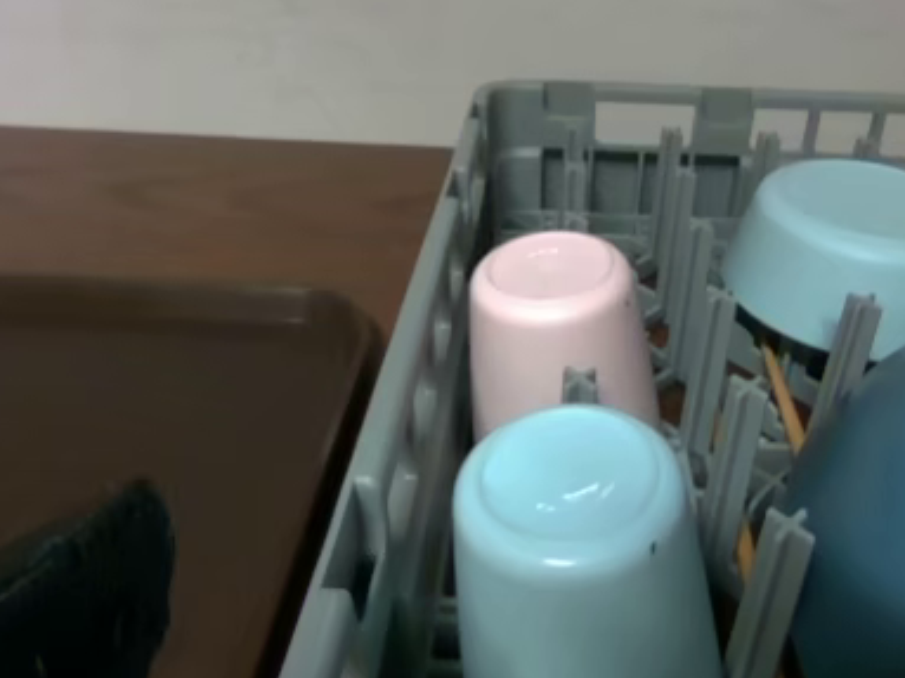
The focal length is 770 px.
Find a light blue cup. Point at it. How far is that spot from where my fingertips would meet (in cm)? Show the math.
Where the fingertips would meet: at (530, 540), depth ≈ 9.5 cm
Light blue cup: at (577, 556), depth ≈ 16.6 cm
Forward = object depth - fingertip depth = 16.6 - 9.5 = 7.1 cm
Right of the fingertips ≈ 1.0 cm
Down from the fingertips ≈ 3.0 cm
Straight-line distance = sqrt(forward^2 + right^2 + down^2) = sqrt(7.1^2 + 1.0^2 + 3.0^2) = 7.8 cm
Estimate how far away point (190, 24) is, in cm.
59.2
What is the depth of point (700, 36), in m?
0.559
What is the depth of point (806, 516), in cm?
20.3
